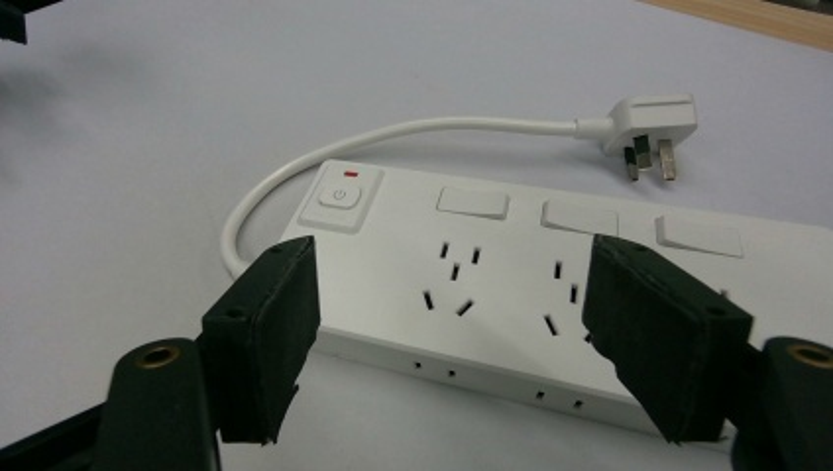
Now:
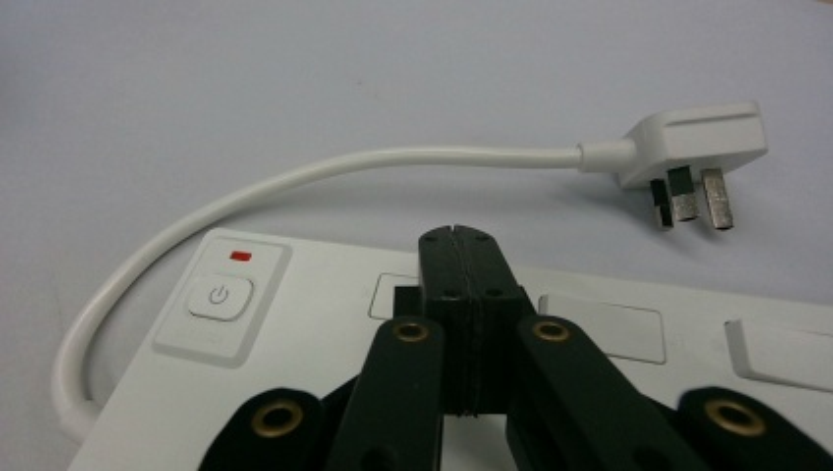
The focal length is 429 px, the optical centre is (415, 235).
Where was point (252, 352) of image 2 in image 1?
[363, 226]
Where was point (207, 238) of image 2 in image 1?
[325, 164]
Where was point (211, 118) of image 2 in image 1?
[304, 96]
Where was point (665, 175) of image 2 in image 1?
[632, 141]
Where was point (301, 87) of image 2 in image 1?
[371, 77]
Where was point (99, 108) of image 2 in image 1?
[216, 86]
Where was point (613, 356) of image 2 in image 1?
[585, 232]
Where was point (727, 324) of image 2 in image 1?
[657, 219]
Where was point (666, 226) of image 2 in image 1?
[634, 180]
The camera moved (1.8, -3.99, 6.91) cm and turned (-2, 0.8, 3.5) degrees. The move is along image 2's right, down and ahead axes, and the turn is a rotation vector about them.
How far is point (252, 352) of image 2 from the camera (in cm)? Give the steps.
Same point in image 1: (363, 226)
Lens distortion: small
Without the rotation = (363, 226) rotated by (2, -0.8, -3.5) degrees = (356, 214)
Shift in y = 214 - 352 = -138 px
Pixels from centre = 214 - 235 = -21 px
Depth = (focal length * move down - pixels from centre * move ahead) / shift = (429 * (-3.99) - (-21) * 6.91) / (-138) = (-1711.71 - (-145.11)) / (-138) = -1566.6 / (-138) = 11.4 cm
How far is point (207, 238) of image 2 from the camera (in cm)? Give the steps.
Same point in image 1: (325, 164)
Lens distortion: small
Without the rotation = (325, 164) rotated by (2, -0.8, -3.5) degrees = (313, 154)
Shift in x = 313 - 207 = 106 px
Pixels from centre = 313 - 415 = -102 px
Depth = (focal length * move right - pixels from centre * move ahead) / shift = (429 * 1.8 - (-102) * 6.91) / 106 = (772.2 - (-704.82)) / 106 = 1477.02 / 106 = 13.9 cm
